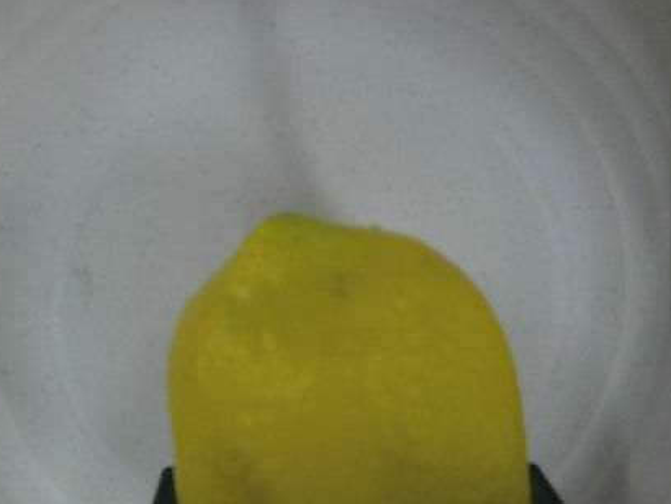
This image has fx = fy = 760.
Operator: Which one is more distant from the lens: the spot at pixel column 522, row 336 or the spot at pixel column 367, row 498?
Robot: The spot at pixel column 522, row 336
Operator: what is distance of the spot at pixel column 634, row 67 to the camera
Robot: 6.1 inches
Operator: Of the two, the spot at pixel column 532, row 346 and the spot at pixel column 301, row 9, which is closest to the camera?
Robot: The spot at pixel column 301, row 9
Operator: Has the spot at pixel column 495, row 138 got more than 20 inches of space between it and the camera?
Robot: No
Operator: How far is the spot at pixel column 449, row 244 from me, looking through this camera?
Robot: 6.7 inches
